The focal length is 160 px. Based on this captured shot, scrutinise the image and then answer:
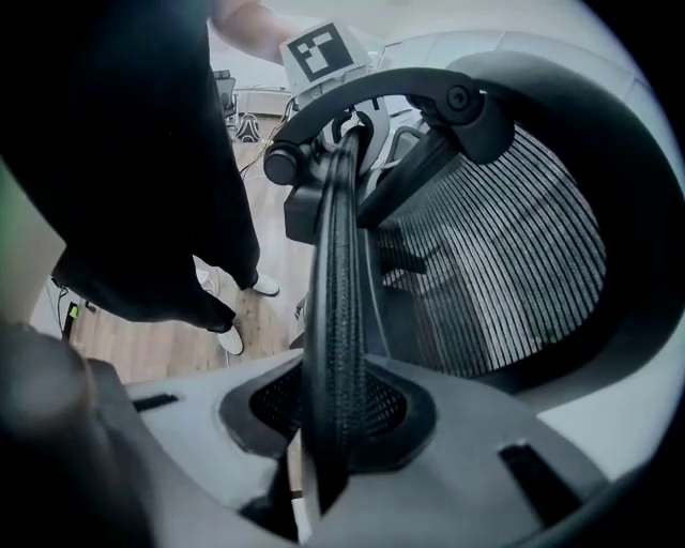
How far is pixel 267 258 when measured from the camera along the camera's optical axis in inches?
49.08

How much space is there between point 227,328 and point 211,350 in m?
0.246

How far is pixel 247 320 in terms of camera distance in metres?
1.007

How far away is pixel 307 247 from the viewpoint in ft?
4.630

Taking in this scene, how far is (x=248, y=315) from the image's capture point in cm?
102.5

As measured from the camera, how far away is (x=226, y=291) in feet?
3.386

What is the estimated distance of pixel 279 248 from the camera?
1.324 metres

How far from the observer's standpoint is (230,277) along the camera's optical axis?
42.40 inches

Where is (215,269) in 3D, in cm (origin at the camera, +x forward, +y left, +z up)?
(105.6, 95.4, 2.1)

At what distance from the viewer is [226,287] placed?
41.03 inches

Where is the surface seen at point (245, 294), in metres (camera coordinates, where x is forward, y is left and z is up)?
(1.075, 0.692, -0.168)

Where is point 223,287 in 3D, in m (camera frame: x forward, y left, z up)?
(1.034, 0.863, -0.114)

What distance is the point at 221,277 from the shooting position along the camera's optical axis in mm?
1051
